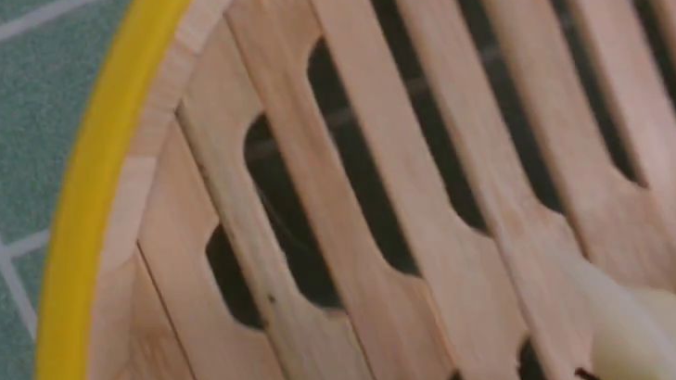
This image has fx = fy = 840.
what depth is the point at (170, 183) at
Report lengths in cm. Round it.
Approximately 14 cm.
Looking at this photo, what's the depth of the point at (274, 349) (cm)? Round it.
Depth: 15 cm.
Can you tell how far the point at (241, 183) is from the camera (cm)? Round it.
Depth: 15 cm.
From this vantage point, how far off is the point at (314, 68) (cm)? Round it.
Its depth is about 15 cm.
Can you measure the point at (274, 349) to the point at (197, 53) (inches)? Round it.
Somewhere around 2 in.
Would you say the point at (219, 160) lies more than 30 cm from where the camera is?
no
